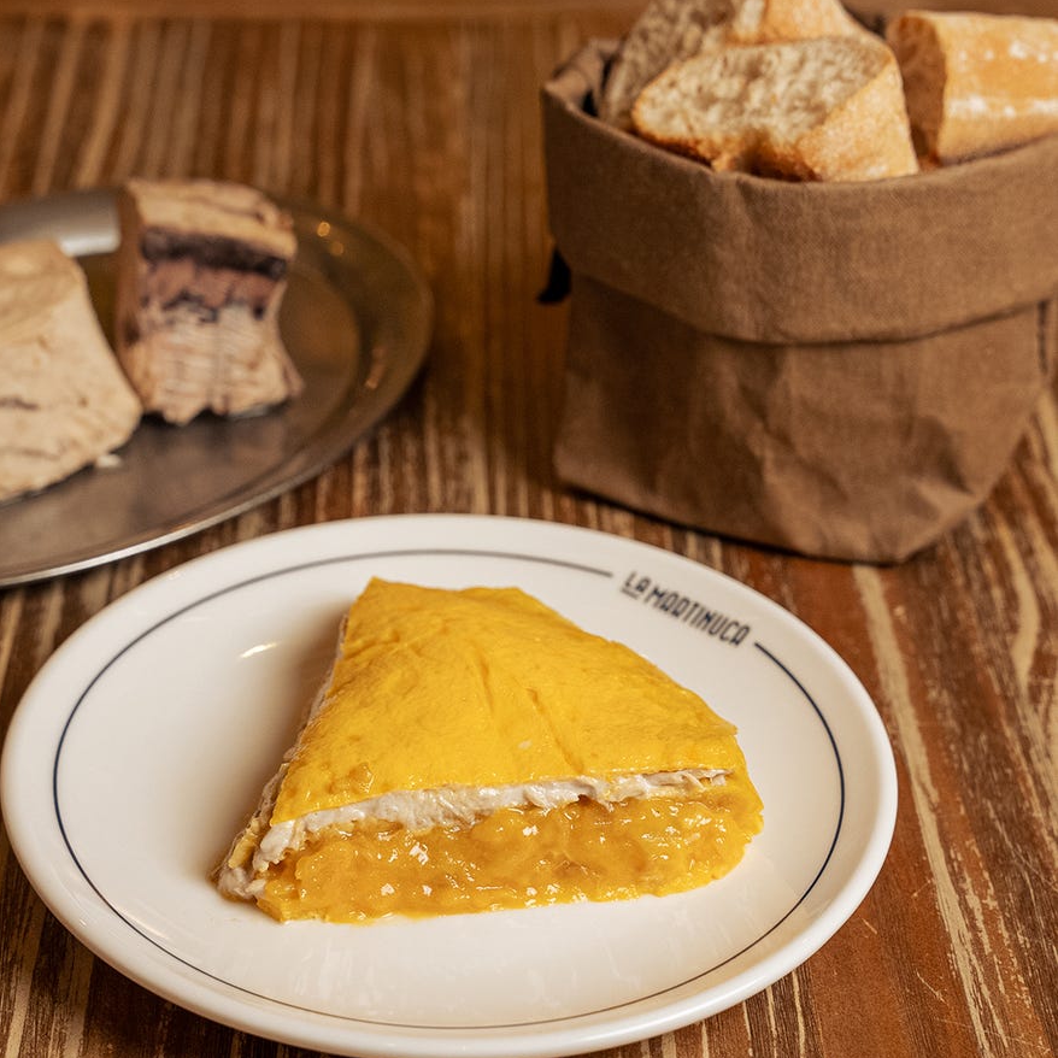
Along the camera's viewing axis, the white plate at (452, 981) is 53.7 cm out.
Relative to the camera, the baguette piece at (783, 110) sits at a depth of 65.8 cm.
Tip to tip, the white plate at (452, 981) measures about 21.8 cm.
